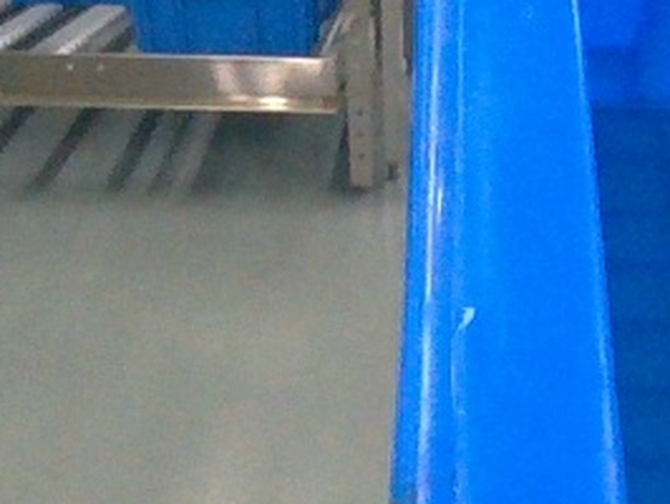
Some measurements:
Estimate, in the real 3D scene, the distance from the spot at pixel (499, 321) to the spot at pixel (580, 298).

About 8 millimetres

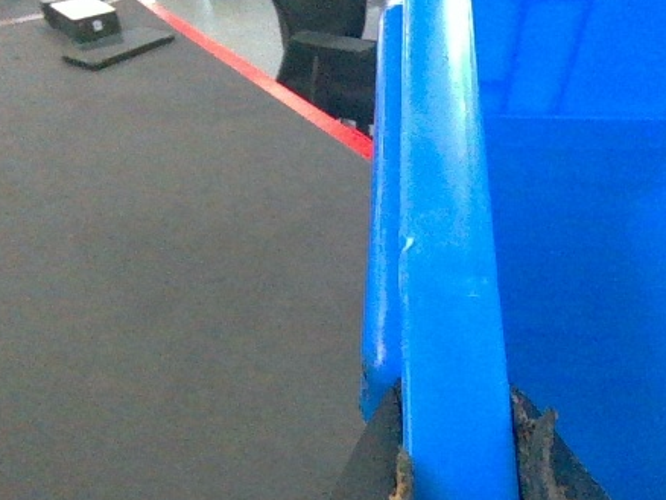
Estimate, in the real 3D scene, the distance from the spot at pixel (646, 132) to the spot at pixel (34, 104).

About 844 millimetres

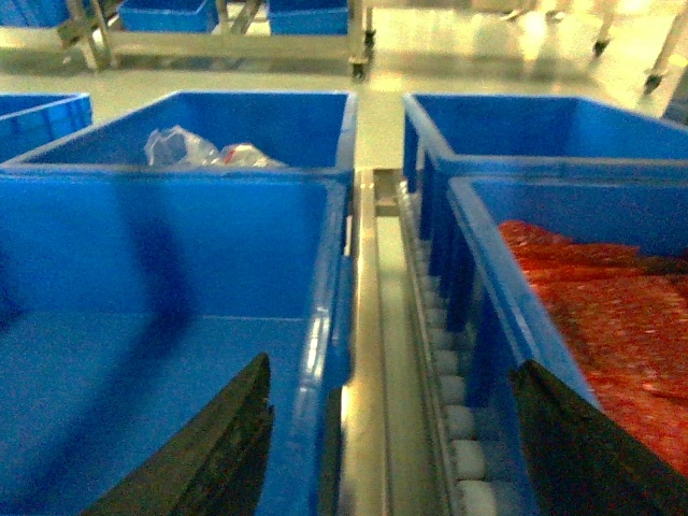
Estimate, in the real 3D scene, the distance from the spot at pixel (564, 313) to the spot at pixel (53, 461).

About 426 millimetres

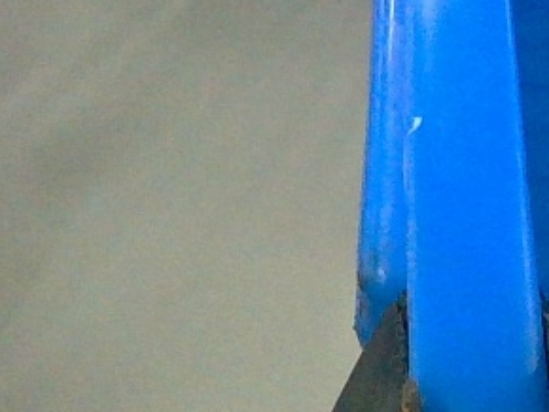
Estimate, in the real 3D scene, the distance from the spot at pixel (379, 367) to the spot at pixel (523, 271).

About 20 millimetres

